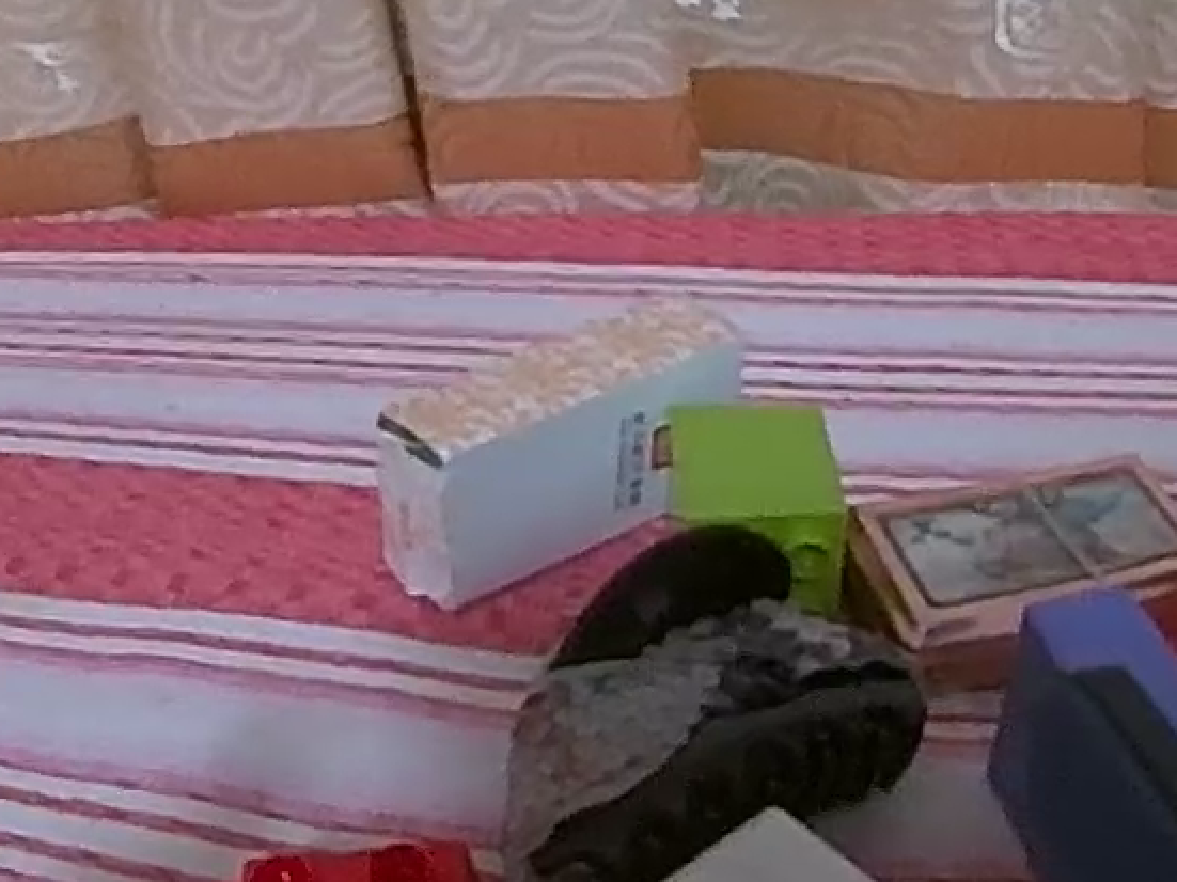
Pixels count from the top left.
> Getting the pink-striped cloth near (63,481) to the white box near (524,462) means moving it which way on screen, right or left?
right
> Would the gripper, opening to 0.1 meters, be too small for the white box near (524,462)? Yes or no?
no
